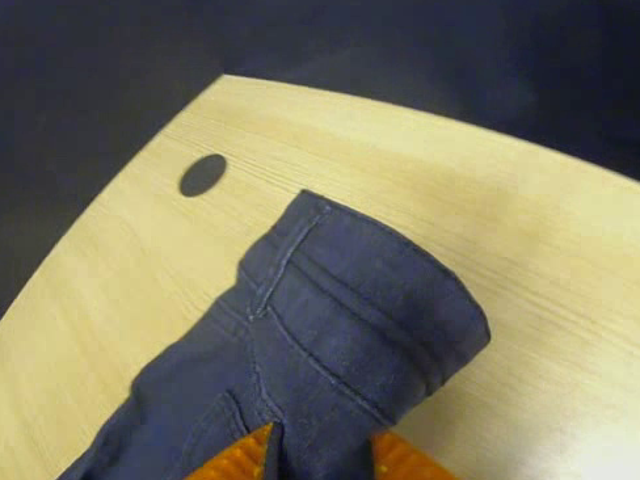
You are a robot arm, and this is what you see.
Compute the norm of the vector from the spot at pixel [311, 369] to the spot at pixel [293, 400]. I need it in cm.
1.5 centimetres
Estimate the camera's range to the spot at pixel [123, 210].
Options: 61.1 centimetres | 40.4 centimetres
40.4 centimetres
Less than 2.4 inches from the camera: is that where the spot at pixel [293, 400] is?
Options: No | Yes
No
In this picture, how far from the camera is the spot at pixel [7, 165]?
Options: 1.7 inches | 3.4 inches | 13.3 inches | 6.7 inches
13.3 inches
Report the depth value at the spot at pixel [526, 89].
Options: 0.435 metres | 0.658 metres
0.658 metres
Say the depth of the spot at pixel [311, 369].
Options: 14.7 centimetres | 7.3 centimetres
14.7 centimetres
